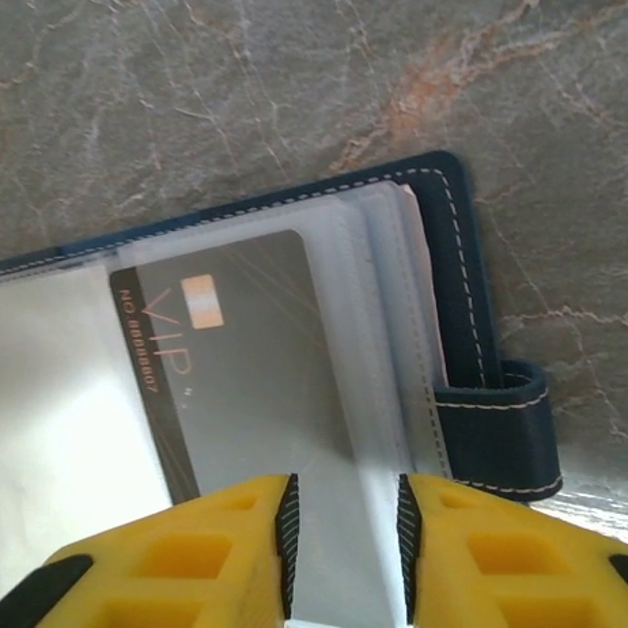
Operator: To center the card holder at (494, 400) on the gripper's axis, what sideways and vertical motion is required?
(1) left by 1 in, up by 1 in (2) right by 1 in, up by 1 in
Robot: (2)
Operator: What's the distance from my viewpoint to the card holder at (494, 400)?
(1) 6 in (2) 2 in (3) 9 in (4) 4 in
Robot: (4)
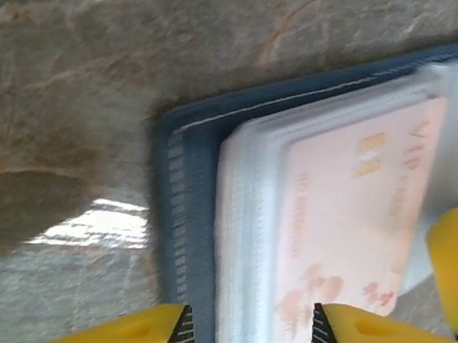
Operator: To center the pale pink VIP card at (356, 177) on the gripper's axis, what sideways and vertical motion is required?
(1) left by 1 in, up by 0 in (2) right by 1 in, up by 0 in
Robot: (2)
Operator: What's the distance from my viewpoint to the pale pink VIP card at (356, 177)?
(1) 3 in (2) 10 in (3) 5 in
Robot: (3)
